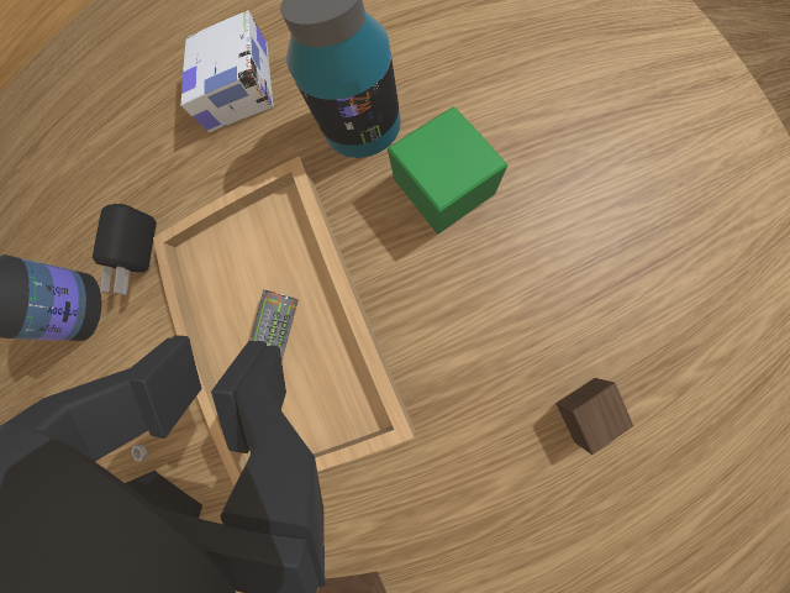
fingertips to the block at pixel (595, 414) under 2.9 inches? No
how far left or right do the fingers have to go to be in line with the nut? Left: 4 inches
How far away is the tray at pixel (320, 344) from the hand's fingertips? Around 3 inches
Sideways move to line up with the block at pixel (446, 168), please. Right: 3 inches
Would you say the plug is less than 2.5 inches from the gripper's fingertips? No
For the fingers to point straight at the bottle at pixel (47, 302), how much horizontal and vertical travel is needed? Left: 6 inches; up: 0 inches
